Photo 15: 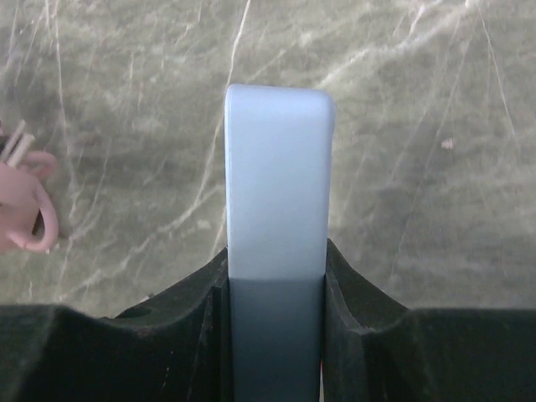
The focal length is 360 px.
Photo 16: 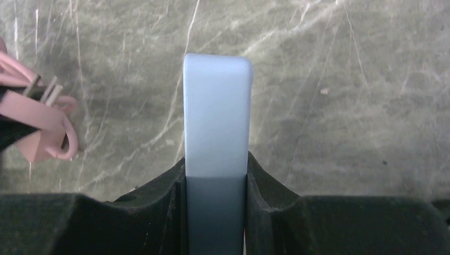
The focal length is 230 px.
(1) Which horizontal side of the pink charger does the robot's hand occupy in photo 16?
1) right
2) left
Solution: 1)
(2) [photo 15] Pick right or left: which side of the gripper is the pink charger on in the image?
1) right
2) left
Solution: 2)
